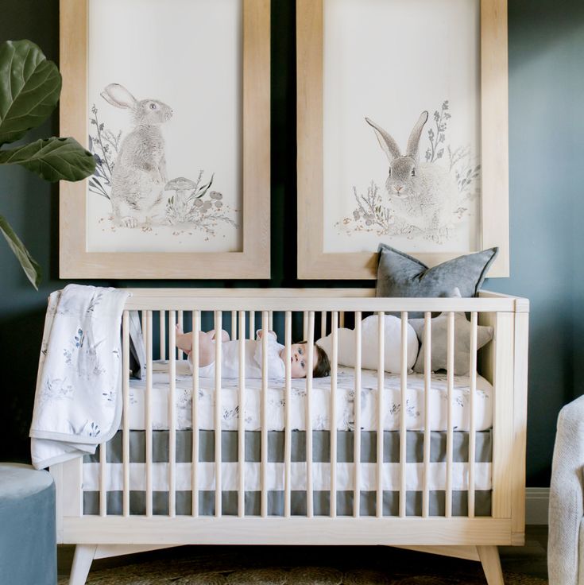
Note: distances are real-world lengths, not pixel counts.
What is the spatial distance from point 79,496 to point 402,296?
3.78 feet

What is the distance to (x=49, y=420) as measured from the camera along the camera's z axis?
1663 mm

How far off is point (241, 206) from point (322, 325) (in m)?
0.51

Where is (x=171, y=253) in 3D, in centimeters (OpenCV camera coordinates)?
(-42, -13, 236)

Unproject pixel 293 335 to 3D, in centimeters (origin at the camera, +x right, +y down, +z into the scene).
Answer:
(1, 16, 246)

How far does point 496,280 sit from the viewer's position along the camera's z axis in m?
2.42

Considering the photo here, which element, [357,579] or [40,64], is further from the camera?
[357,579]

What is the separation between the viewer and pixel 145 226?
2385mm

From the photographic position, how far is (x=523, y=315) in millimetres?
1726

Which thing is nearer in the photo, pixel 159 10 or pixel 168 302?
pixel 168 302

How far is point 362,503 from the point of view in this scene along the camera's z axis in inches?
69.3

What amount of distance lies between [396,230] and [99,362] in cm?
117

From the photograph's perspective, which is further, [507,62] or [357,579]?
[507,62]

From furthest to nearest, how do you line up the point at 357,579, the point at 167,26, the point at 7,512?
the point at 167,26, the point at 357,579, the point at 7,512

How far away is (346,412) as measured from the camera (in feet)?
5.74

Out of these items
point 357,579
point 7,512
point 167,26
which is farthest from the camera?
point 167,26

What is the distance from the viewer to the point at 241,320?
1.65m

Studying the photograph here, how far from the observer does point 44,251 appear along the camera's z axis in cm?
241

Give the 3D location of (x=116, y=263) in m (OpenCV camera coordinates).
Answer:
(-0.61, -0.10, 2.36)

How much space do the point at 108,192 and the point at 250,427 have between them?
1086mm

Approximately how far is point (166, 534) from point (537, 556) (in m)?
1.18

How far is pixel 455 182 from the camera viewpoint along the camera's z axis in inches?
93.8

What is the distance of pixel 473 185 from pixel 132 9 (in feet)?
4.39
